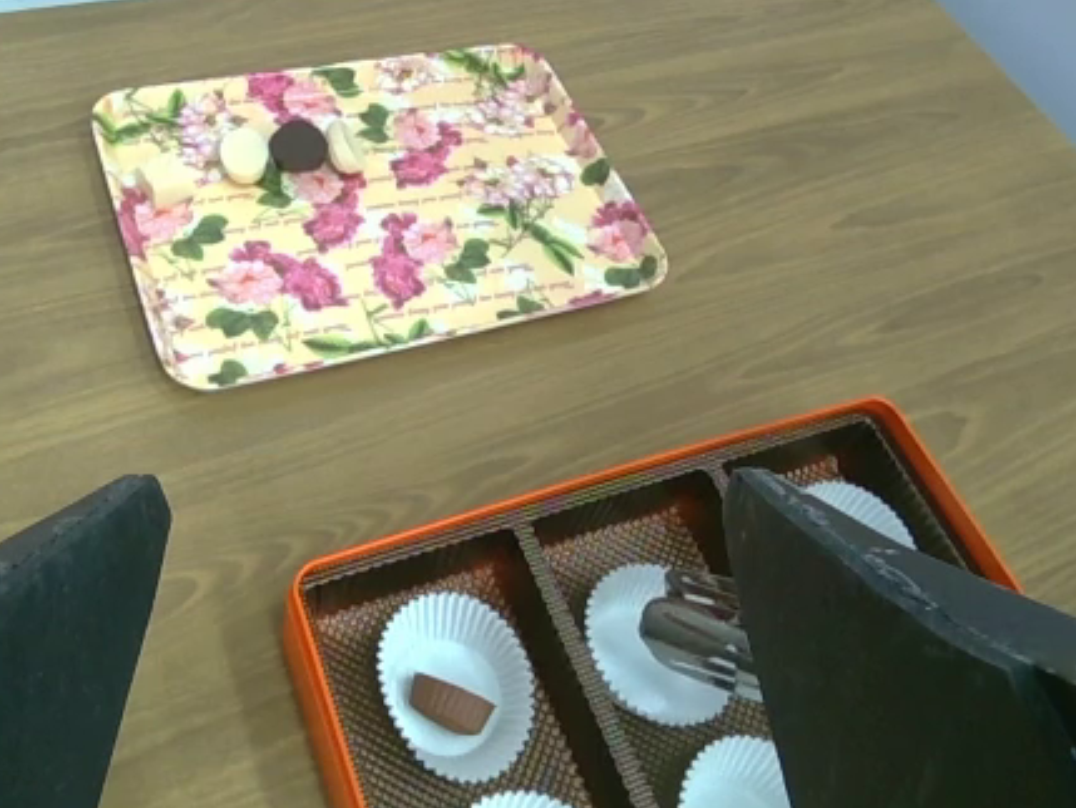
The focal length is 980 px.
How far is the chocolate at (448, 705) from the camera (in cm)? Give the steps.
Physical span ≈ 3.3 cm
Endpoints: (413, 688), (485, 723)
Span in pixels = √((485 - 413)² + (723 - 688)²) = 80 px
Distance from the camera = focal length × physical span / span in pixels = 980 × 3.3 / 80 = 40.4 cm
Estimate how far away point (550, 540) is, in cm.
45.6
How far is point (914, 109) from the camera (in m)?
0.731
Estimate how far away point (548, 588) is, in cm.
41.8
